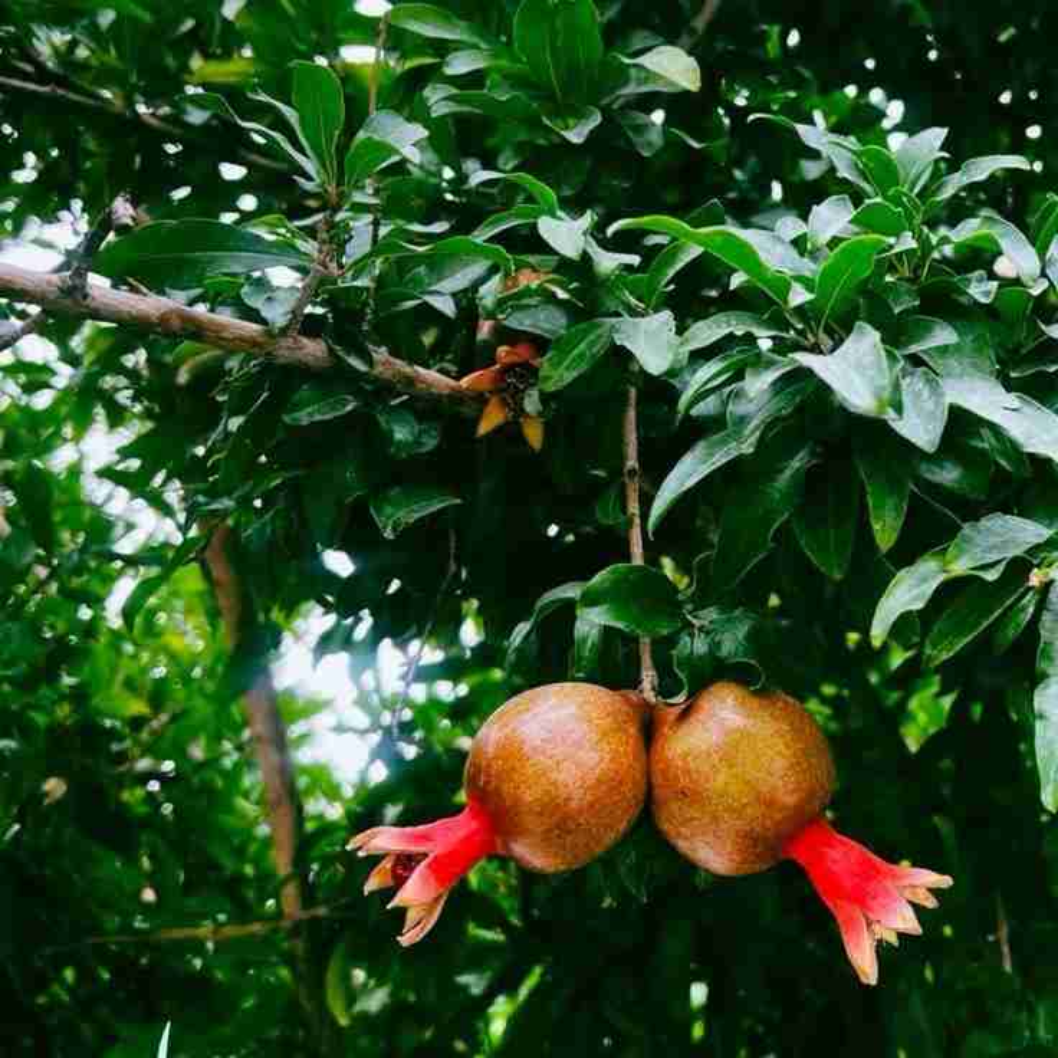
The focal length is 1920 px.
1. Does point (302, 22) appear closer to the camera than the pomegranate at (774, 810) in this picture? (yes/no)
no
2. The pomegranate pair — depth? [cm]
53
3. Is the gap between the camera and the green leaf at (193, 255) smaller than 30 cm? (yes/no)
no
